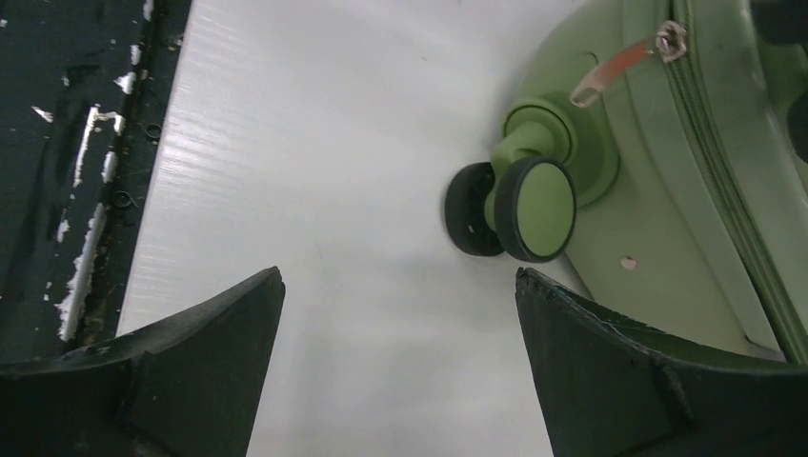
To line the gripper up with the twin wheel near (534, 192), it needs to move 2.6 in to the right.
The range from the camera to the sage-green suitcase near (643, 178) is 7.7 in.
The depth of the caster wheel near (473, 235) is 8.9 in.
The distance from the camera to the twin wheel near (534, 192) is 7.8 in.
